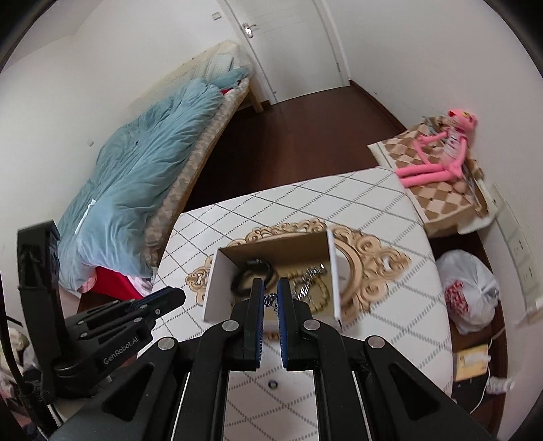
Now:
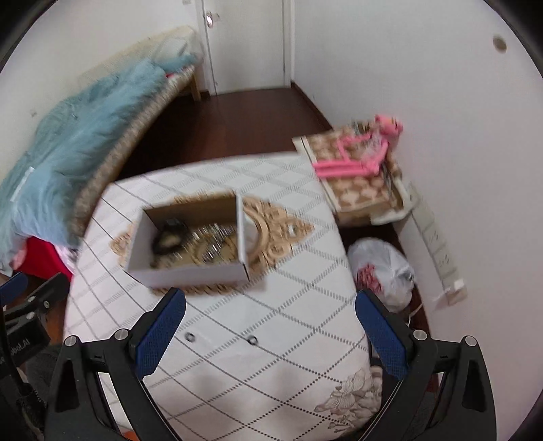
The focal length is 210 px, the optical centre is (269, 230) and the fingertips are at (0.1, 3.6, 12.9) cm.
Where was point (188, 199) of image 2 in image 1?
[270, 234]
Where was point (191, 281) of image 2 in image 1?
[277, 329]
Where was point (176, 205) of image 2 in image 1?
[256, 241]
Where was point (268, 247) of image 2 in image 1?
[363, 286]
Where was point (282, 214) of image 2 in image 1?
[375, 244]
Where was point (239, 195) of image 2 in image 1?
[329, 230]
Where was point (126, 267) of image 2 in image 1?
[203, 307]
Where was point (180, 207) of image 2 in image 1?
[261, 244]
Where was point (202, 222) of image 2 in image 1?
[288, 260]
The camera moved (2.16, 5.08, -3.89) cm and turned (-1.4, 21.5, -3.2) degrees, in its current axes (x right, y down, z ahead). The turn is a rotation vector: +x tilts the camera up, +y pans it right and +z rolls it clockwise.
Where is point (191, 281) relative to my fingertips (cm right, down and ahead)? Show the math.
In image 1: (277, 329)
Lens distortion: too large to triangulate
Depth by eye ≈ 28.8 cm
Right of the camera ≈ -11.6 cm
Down from the camera ≈ 7.5 cm
Offset = (right, down, depth) - fingertips = (-11.6, 7.5, 28.8) - (0.1, 3.6, 12.9) = (-11.7, 3.9, 15.9) cm
Between the fingers? no
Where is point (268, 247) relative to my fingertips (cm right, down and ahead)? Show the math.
In image 1: (363, 286)
Lens distortion: too large to triangulate
Depth by eye ≈ 34.5 cm
Right of the camera = (x - centre x) · depth / focal length = (268 - 269) · 34.5 / 210 = -0.2 cm
Down from the camera = (y - centre y) · depth / focal length = (247 - 230) · 34.5 / 210 = 2.8 cm
Offset = (right, down, depth) - fingertips = (-0.2, 2.8, 34.5) - (0.1, 3.6, 12.9) = (-0.3, -0.8, 21.6) cm
Between the fingers? no
